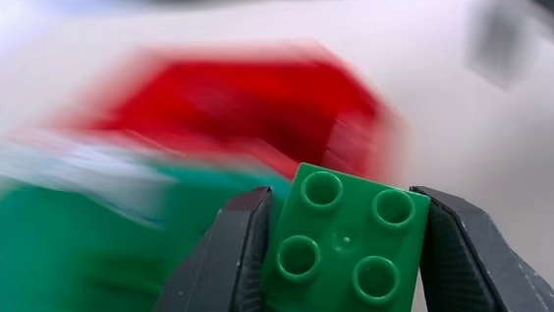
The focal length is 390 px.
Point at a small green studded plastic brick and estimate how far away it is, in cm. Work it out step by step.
Pixel: (346, 252)
Opposite edges: (274, 237), (416, 276)
Span in pixels = √((416 - 274)² + (276 - 237)²) = 147 px
Real span ≈ 3.2 cm
Depth = focal length · real span / span in pixels = 390 · 3.2 / 147 = 8.5 cm
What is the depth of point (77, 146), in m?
0.21
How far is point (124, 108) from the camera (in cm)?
23.7
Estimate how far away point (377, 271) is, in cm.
8.1
